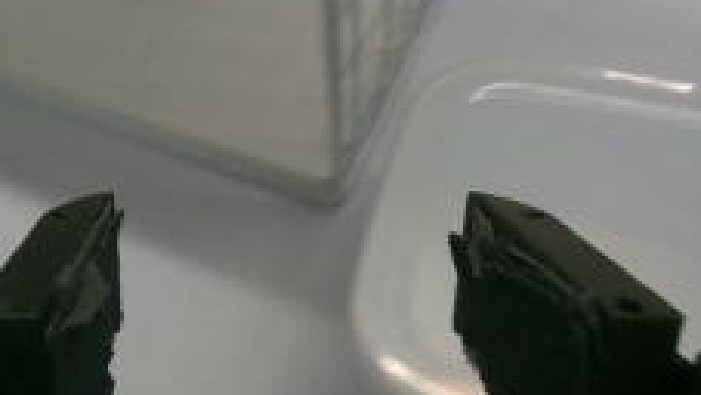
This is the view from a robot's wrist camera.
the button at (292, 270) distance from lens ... button not found
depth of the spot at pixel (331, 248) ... 25.6 cm
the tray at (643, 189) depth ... 26.7 cm
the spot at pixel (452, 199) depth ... 26.5 cm
